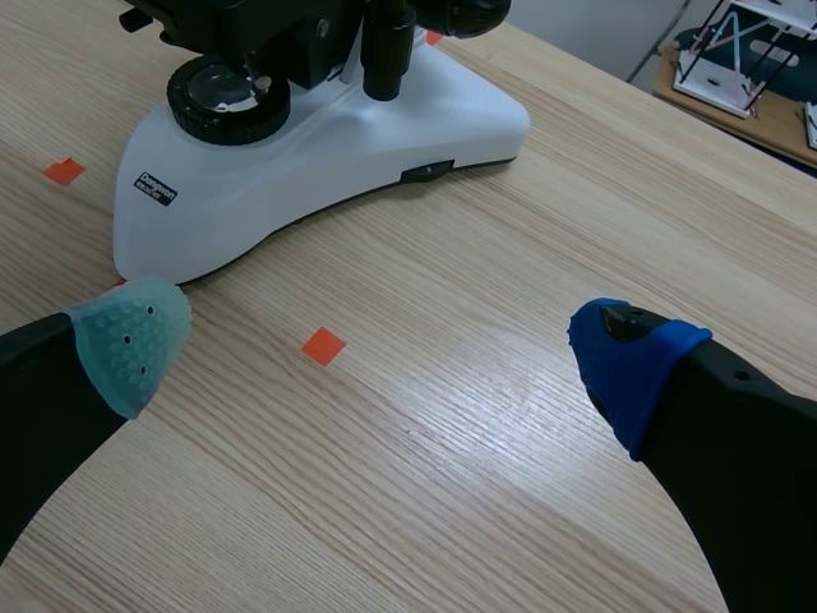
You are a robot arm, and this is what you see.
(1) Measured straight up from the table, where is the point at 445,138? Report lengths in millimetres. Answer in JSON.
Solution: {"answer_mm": 42}
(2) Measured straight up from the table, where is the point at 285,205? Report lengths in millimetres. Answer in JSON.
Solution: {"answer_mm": 35}
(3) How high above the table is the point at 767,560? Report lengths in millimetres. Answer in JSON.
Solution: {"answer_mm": 210}
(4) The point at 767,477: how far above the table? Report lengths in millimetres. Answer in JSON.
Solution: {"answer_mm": 215}
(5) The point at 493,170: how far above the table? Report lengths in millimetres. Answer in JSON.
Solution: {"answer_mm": 0}
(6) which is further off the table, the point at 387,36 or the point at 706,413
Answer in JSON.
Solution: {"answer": "point at 706,413"}
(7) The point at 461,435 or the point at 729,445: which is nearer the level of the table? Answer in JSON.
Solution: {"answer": "point at 461,435"}
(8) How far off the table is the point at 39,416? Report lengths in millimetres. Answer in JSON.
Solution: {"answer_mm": 189}
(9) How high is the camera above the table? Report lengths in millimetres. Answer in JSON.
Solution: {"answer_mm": 277}
